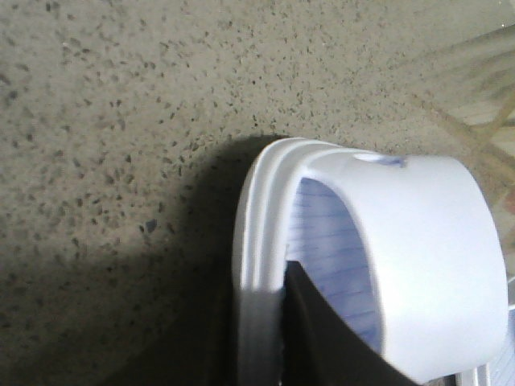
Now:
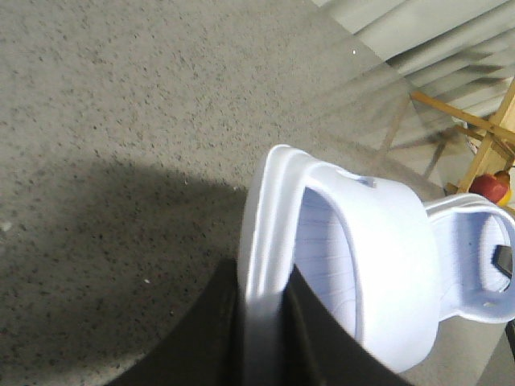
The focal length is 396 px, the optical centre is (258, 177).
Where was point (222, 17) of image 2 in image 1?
out of view
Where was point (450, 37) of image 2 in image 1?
out of view
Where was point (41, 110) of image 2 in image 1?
[196, 52]
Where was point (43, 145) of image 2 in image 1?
[196, 104]
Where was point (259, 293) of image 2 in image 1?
moved
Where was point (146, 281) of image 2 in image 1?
hidden
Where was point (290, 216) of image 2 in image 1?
moved
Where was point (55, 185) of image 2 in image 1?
[208, 165]
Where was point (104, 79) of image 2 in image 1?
[266, 13]
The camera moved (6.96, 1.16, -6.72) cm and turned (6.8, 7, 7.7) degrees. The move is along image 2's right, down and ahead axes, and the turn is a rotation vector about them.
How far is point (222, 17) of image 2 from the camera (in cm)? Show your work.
Match in image 1: out of view, so can't triangulate
Depth by eye ≈ 38.6 cm
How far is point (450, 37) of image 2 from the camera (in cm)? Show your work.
Match in image 1: out of view, so can't triangulate
Depth by eye ≈ 82.8 cm
